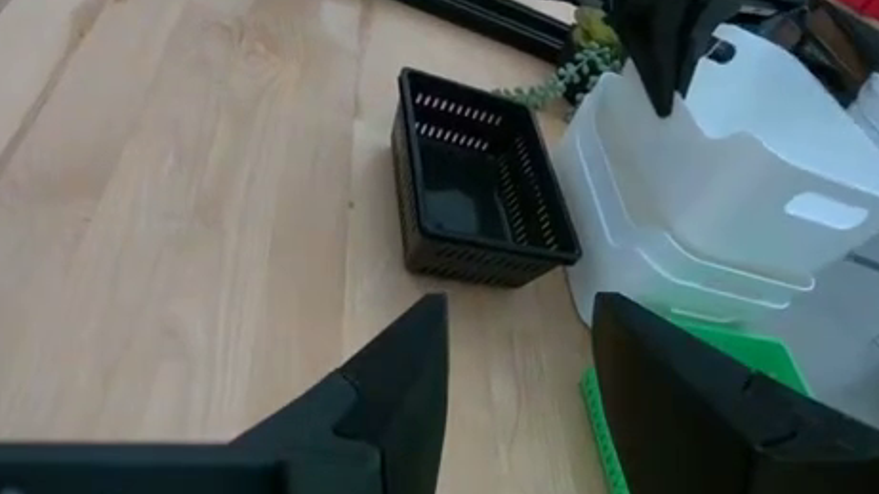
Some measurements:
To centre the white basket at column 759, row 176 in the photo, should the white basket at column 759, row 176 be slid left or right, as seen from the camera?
left
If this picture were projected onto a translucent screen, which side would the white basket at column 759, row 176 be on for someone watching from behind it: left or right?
left
